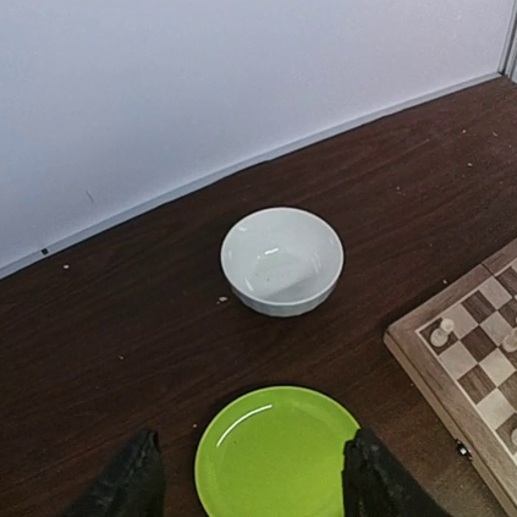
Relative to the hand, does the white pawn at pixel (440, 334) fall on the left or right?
right
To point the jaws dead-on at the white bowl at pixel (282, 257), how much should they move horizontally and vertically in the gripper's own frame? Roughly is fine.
right 3 cm / down 12 cm
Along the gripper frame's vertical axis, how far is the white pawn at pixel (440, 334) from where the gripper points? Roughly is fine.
down 15 cm
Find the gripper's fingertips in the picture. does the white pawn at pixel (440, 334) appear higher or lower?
higher
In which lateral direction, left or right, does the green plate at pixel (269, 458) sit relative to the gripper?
right
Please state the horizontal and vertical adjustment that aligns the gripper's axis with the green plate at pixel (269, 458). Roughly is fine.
right 1 cm / down 23 cm
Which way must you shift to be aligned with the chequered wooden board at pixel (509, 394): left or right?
right
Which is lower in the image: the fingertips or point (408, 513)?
point (408, 513)
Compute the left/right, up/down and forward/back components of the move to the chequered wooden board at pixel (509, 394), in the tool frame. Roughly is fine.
right 24 cm / down 18 cm / forward 17 cm
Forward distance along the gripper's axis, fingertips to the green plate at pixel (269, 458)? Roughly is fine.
15 cm
